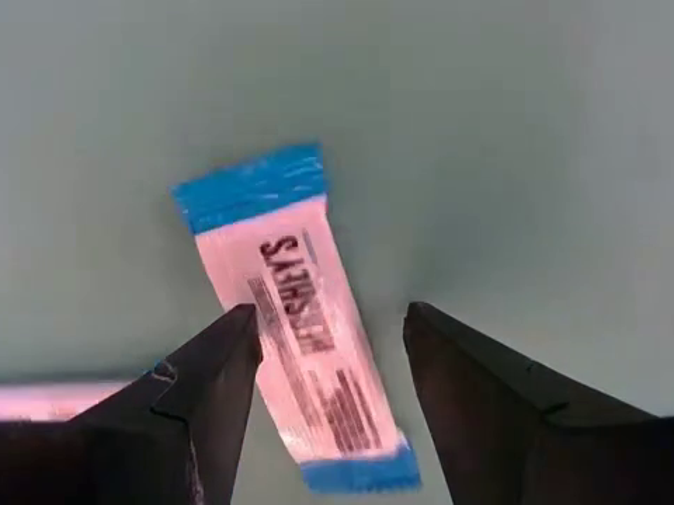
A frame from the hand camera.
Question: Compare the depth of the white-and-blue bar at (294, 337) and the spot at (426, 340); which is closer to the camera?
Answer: The spot at (426, 340) is in front.

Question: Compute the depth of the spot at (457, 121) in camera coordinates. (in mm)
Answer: Maybe 104 mm.

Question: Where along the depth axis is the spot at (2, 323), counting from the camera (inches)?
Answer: Close to 5.4 in.

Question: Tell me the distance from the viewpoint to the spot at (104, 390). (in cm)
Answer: It's roughly 13.8 cm from the lens.

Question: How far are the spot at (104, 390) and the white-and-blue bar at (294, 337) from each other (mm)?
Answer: Roughly 67 mm.

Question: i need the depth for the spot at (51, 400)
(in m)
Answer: Maybe 0.138 m.

